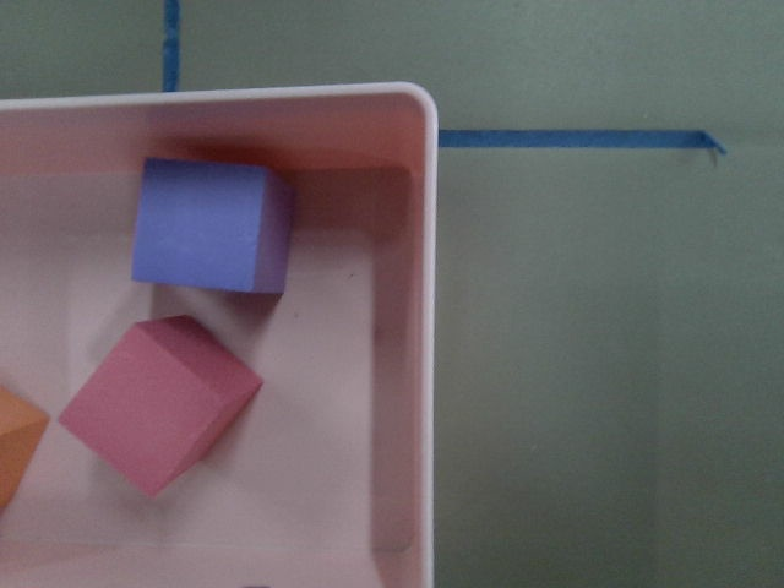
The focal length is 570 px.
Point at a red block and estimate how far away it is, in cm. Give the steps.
Position in the image: (167, 391)
Opposite edges: (108, 461), (213, 336)
Apparent span = sqrt((213 - 108)**2 + (461 - 336)**2) = 163 px
Physical span ~ 8.4 cm
Distance from the camera = focal length * physical span / apparent span = 570 * 8.4 / 163 = 29.4 cm
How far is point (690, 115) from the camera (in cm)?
31.6
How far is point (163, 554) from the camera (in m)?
0.332
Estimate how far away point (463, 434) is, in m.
0.327
